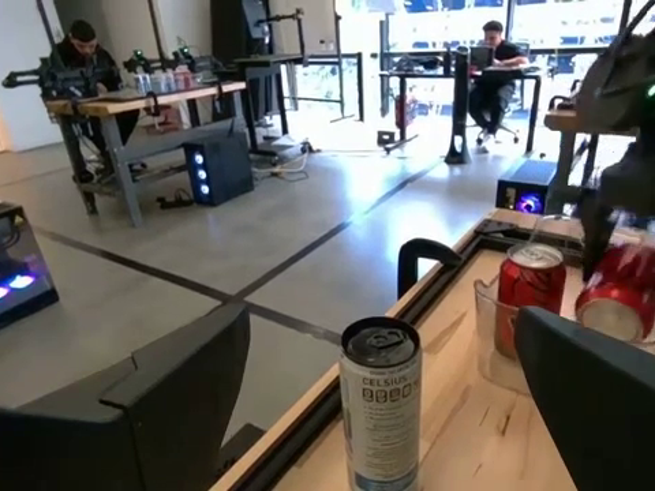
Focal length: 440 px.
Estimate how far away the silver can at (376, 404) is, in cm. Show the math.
Real size ~ 5.3 cm
Endpoints: (343, 404), (419, 404)
Size in pixels = 419 - 343 = 76 px
Depth = focal length * real size / size in pixels = 440 * 5.3 / 76 = 30.7 cm
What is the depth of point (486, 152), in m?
4.33
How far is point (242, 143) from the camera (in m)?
3.52
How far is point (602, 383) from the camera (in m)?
0.08
